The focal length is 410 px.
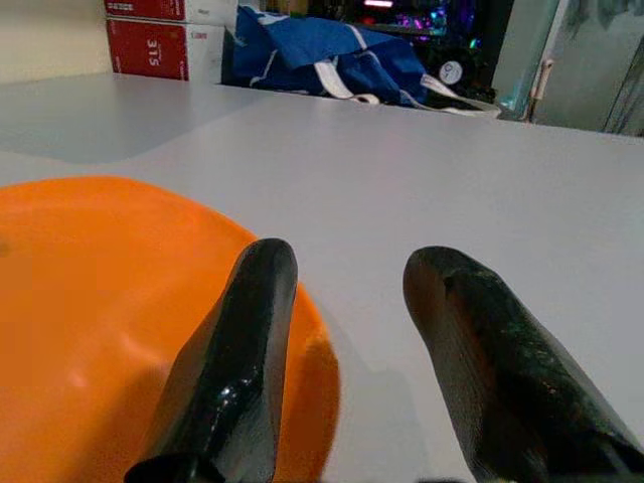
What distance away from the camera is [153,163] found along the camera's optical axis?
12.75 inches

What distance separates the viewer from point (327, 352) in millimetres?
140

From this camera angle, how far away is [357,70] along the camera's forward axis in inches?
31.14

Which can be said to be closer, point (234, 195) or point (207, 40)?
point (234, 195)

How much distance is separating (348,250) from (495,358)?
0.526 feet

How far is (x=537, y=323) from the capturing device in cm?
6.9

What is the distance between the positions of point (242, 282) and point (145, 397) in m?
0.078

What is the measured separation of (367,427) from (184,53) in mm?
764

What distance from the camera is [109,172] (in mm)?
297

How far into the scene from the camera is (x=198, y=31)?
747mm

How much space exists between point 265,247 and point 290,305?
0.016m

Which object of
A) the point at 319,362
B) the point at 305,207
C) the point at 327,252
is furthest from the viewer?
the point at 305,207

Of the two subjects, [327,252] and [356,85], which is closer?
[327,252]

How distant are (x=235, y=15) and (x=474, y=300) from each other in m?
0.945

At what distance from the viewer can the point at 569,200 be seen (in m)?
0.328

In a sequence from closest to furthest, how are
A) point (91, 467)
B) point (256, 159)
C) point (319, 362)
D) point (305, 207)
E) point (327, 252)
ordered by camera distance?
point (91, 467) < point (319, 362) < point (327, 252) < point (305, 207) < point (256, 159)

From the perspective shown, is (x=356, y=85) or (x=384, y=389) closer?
(x=384, y=389)

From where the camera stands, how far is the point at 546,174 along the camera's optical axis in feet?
1.278

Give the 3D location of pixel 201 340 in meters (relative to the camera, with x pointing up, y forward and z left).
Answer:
(-0.017, 0.067, 0.020)

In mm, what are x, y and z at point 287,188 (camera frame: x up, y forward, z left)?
(34, 296, 26)

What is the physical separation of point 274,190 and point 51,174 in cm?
15.6

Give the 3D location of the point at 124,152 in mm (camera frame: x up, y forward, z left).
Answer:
(70, 341, 167)

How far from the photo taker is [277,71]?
2.589ft
